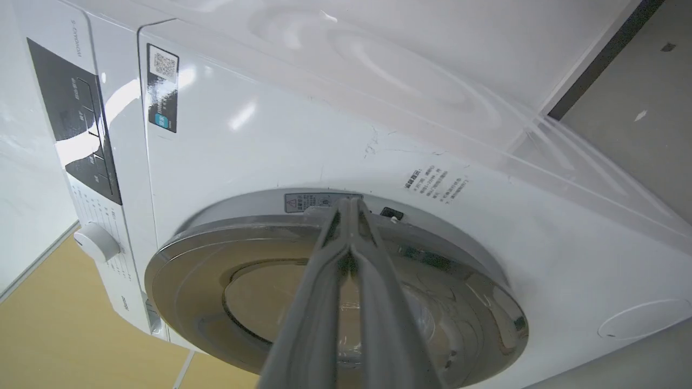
<question>Could you figure out which of the spot at pixel (631, 68) and the spot at pixel (202, 142) is farther away?
A: the spot at pixel (202, 142)
B: the spot at pixel (631, 68)</question>
<answer>B</answer>
<question>camera to the spot at pixel (576, 219) distance pls
A: 87.9 centimeters
B: 37.5 centimeters
C: 24.5 centimeters
D: 57.4 centimeters</question>
<answer>C</answer>
<question>depth of the spot at pixel (414, 117)
A: 110.8 centimeters
B: 24.0 centimeters
C: 11.2 centimeters
D: 51.6 centimeters</question>
<answer>B</answer>
<question>In the actual world, the spot at pixel (576, 219) is how far from the spot at pixel (414, 117)?
A: 27.0 centimeters
B: 40.3 centimeters
C: 18.1 centimeters
D: 60.0 centimeters</question>
<answer>C</answer>
<question>what is distance of the spot at pixel (497, 329) to the camera
A: 10.6 centimeters
B: 17.2 centimeters
C: 27.9 centimeters</question>
<answer>C</answer>
<question>I need to know which of the spot at pixel (73, 355) and the spot at pixel (518, 203) is farther from the camera.
A: the spot at pixel (73, 355)
B: the spot at pixel (518, 203)</question>
<answer>A</answer>
<question>Can you measure the spot at pixel (631, 68) to the spot at pixel (202, 142)?
A: 50.0 centimeters
B: 83.0 centimeters</question>
<answer>B</answer>
<question>Find the real distance, not the image one, between the spot at pixel (518, 203) and the spot at pixel (73, 355).
A: 198.2 centimeters
B: 129.2 centimeters</question>
<answer>B</answer>
